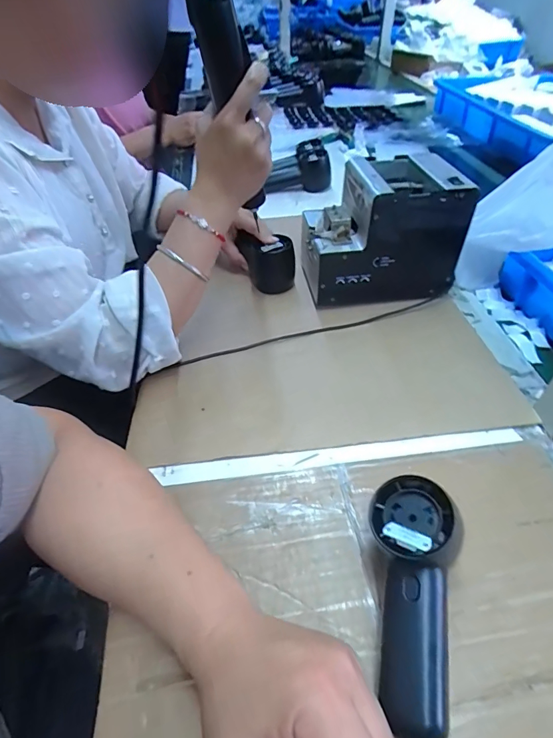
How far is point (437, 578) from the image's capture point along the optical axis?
0.258 meters

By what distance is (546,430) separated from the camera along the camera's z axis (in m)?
0.396

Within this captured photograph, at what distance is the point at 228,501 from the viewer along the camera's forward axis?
0.349 m

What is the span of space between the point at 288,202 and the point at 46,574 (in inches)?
40.71

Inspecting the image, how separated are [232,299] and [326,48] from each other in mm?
2187

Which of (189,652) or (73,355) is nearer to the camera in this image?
(189,652)

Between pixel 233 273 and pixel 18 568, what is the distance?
57.0cm

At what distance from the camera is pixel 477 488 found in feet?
1.138

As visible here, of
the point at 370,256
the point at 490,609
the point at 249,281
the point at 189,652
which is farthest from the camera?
the point at 249,281

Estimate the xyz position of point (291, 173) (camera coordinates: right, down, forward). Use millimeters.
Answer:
(31, -398, 838)

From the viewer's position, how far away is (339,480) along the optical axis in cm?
36.1

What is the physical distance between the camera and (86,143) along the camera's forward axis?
23.25 inches

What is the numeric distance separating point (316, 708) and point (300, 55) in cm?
258.1

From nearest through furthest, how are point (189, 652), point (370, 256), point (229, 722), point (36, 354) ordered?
point (229, 722) → point (189, 652) → point (36, 354) → point (370, 256)

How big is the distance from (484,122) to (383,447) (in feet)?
3.484

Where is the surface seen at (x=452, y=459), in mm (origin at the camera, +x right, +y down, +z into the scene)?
(164, 85, 372)

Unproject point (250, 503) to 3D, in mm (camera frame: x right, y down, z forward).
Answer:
(-23, 118, 348)

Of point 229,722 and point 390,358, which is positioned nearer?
point 229,722

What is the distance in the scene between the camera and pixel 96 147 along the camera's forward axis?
1.992 ft

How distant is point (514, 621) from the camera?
279mm

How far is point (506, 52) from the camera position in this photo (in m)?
1.832

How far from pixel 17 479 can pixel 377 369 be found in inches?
14.95

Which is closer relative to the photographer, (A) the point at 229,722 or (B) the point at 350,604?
(A) the point at 229,722
